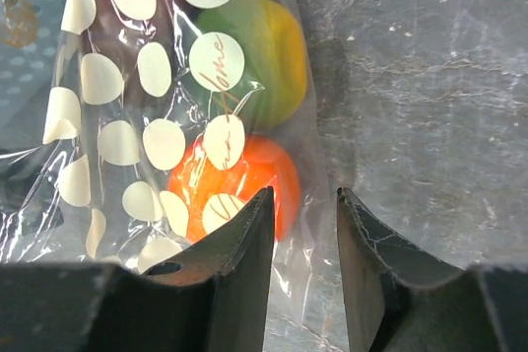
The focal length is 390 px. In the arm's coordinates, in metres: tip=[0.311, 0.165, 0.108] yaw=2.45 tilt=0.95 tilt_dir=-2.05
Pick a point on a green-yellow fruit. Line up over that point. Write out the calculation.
Green-yellow fruit: at (265, 59)
Going straight down, the gripper lands at: (349, 179)
Gap right in the image ≈ -0.028 m
Gap up in the image ≈ 0.061 m
Image right, in the arm's axes = (cos(yaw), sin(yaw)) = (cos(2.45), sin(2.45)) = (-0.770, 0.638)
Image up, in the arm's axes = (-sin(yaw), cos(yaw)) = (-0.638, -0.770)
Move = gap right * image right + gap up * image up = -0.028 * (-0.770, 0.638) + 0.061 * (-0.638, -0.770) = (-0.017, -0.065) m
Target = tip + move = (0.311, 0.165) + (-0.017, -0.065) = (0.294, 0.100) m
Distance to move = sqrt((-0.017)^2 + (-0.065)^2) = 0.067 m
Lined up to begin with (within 0.02 m)? 0.067 >= 0.02, so no
